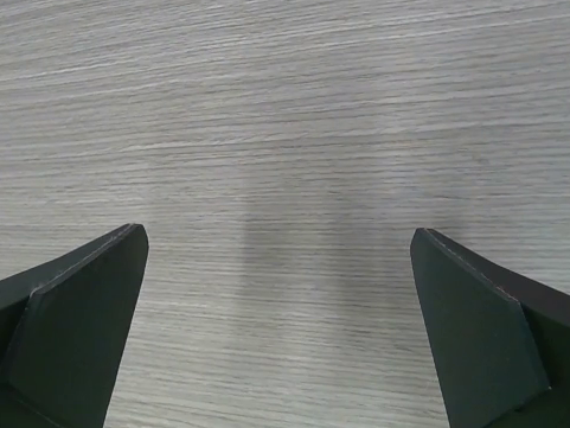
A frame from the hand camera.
Q1. Point (178, 340) is how far from the camera (inches)? Digits only.
A1. 9.3

Q2. How far from the camera would you say point (333, 40) is (inches)? Digits only.
A2. 8.8

Q3. Checking: how far is point (253, 409) from my camera right now (inches)? Digits only.
A3. 8.7

Q4. Estimate how far point (283, 139) lies from point (333, 40) in the physical scene. (Unit: inches) Digits only.
A4. 2.1

Q5. What's nearer the camera in this picture, point (531, 203) or point (245, 408)?
A5. point (531, 203)

Q6. In this picture, how far from the camera is point (228, 398) (inches)? Digits only.
A6. 8.9

Q7. What's the depth of point (283, 139) in this frame (inches)? Digits only.
A7. 8.9

